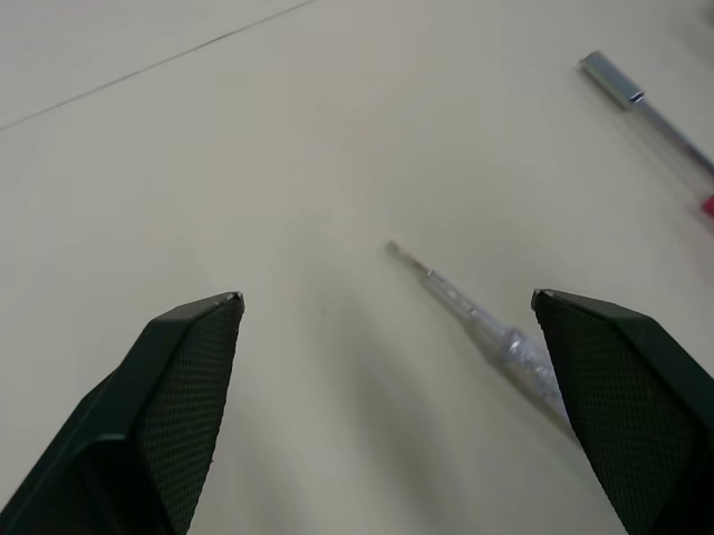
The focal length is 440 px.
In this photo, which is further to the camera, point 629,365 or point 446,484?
point 446,484

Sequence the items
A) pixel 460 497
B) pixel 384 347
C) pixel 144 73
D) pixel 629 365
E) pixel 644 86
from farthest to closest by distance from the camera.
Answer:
pixel 144 73 > pixel 644 86 > pixel 384 347 > pixel 460 497 > pixel 629 365

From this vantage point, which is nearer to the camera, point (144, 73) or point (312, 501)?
point (312, 501)

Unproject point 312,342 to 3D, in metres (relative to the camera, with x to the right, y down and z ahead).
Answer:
(-0.016, 0.028, 0.167)

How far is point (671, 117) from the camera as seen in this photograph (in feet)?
0.64

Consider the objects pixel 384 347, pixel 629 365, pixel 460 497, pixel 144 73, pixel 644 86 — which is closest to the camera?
pixel 629 365

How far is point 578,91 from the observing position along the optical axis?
20.6cm

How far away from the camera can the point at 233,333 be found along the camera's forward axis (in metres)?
0.10

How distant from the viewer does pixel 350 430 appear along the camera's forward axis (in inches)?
5.97

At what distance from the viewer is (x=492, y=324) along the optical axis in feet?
0.53

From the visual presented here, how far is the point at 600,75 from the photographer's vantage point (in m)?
0.21

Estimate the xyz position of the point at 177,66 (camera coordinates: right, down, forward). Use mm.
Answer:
(-103, -117, 251)

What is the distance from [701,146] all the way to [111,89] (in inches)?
11.83

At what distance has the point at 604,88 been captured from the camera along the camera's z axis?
0.671 feet

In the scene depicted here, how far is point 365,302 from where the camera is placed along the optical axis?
6.77 inches

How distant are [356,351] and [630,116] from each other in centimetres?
16.3

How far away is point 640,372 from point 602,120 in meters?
0.17

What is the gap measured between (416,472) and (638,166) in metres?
0.16

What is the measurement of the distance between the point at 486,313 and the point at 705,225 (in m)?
0.10

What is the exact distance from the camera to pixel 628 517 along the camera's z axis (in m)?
0.07

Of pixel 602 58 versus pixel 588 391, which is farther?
pixel 602 58

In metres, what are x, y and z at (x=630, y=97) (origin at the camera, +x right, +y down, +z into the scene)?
(0.127, -0.079, 0.200)

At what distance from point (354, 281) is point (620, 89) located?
0.508ft
